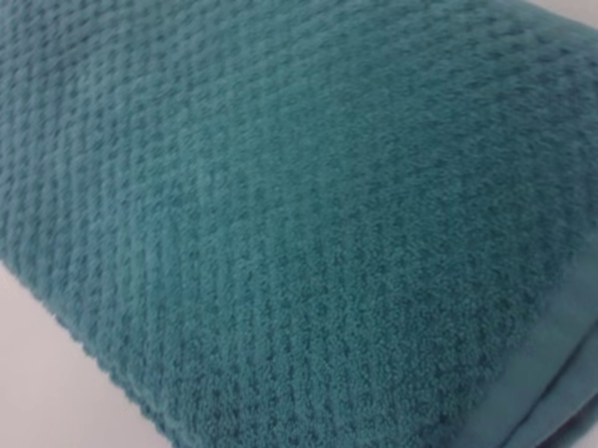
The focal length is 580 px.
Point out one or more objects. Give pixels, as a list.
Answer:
- towel [281, 234]

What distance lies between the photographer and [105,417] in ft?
0.770

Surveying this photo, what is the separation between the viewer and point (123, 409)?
233mm

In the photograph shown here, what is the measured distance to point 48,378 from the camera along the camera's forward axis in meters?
0.241

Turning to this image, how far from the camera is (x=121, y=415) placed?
233mm

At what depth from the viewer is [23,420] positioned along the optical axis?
0.243m

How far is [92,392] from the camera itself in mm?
236

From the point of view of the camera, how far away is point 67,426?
0.238 m
